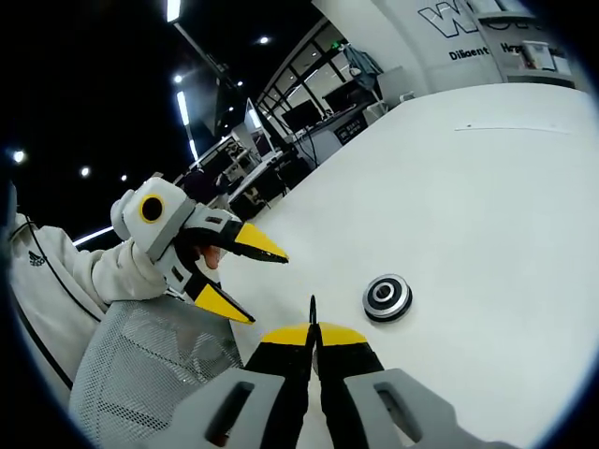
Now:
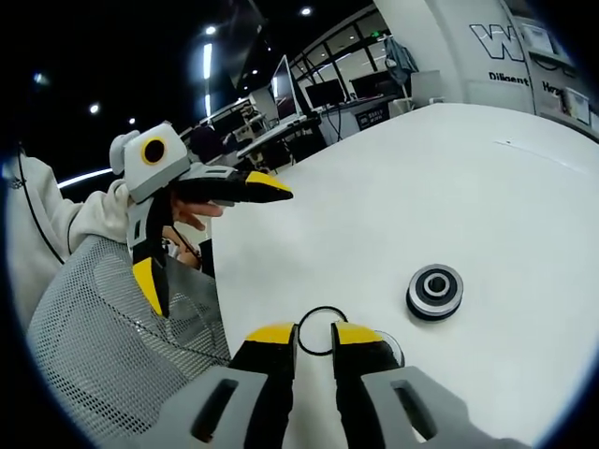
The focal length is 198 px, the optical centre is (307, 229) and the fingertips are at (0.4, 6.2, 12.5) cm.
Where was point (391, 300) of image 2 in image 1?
[356, 310]
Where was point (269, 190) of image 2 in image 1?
[256, 251]
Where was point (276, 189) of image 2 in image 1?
[261, 251]
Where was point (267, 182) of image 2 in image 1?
[252, 243]
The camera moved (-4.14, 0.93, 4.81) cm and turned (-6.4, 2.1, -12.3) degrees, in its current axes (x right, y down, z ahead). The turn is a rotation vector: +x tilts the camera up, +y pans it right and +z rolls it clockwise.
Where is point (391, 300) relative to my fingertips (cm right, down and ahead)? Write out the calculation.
Match in image 1: (356, 310)
Lens distortion: too large to triangulate
Depth ~ 14.0 cm
Right of the camera ~ 6.6 cm
Down from the camera ~ 5.6 cm
From the fingertips = (right, down, depth) - fingertips = (6.6, 5.6, 14.0) - (0.4, 6.2, 12.5) = (6.2, -0.6, 1.5) cm
Between the fingers? no
